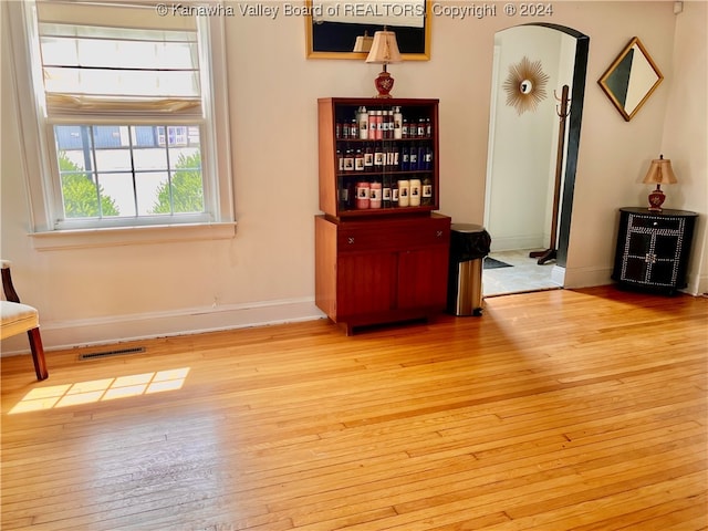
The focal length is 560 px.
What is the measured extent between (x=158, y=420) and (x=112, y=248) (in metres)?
1.49

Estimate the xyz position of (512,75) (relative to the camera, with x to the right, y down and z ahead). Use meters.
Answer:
(1.80, -2.15, 6.38)

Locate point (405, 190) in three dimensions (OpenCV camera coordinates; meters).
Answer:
(0.39, -0.57, 4.29)

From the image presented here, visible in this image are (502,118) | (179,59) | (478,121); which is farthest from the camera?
(502,118)

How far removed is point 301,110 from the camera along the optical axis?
4211mm

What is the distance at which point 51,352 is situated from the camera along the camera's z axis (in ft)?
12.7

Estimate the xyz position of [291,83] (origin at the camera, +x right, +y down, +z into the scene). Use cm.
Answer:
(-46, -134, 414)

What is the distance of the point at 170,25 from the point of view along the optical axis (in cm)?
378

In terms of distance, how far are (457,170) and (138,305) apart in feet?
9.07

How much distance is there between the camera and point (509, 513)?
2.29 m

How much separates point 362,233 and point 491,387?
141 cm

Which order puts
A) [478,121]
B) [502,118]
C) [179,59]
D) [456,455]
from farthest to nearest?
1. [502,118]
2. [478,121]
3. [179,59]
4. [456,455]

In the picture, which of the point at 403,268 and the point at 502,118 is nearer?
the point at 403,268

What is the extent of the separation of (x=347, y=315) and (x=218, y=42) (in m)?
2.13

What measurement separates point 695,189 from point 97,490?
5.37 meters

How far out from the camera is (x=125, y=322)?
4062mm

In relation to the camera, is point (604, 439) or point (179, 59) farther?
point (179, 59)

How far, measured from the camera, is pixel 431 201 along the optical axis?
4.35m

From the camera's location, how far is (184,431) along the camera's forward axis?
289 cm

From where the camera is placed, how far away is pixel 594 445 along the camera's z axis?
279 centimetres

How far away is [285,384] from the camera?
11.3ft

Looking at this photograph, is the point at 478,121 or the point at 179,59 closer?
the point at 179,59

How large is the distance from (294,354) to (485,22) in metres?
3.05
